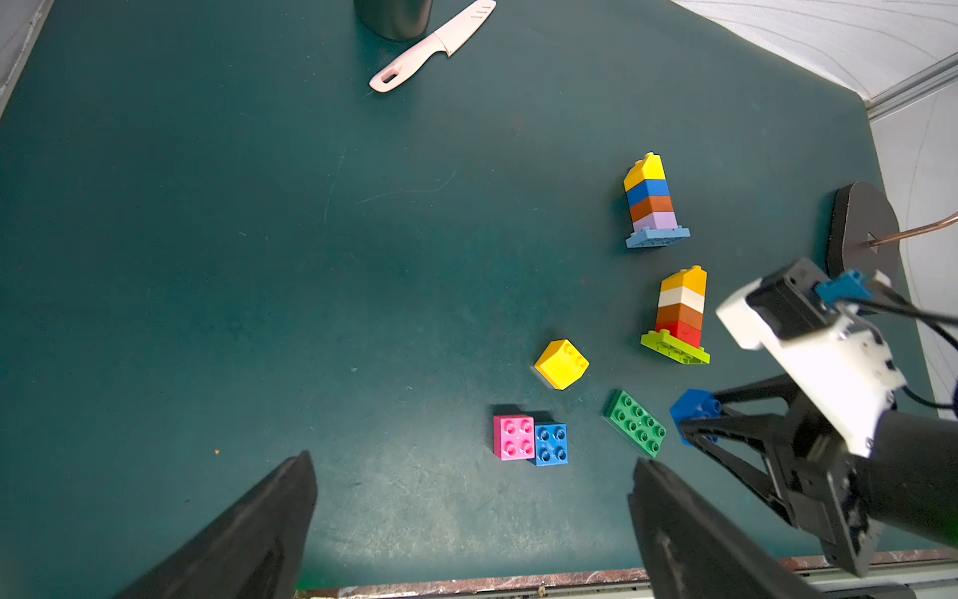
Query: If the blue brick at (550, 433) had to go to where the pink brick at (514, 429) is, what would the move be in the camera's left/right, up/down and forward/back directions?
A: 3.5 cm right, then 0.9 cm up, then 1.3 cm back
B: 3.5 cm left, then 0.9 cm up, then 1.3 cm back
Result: B: 3.5 cm left, then 0.9 cm up, then 1.3 cm back
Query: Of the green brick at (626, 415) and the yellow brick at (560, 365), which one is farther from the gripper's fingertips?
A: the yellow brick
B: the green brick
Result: B: the green brick
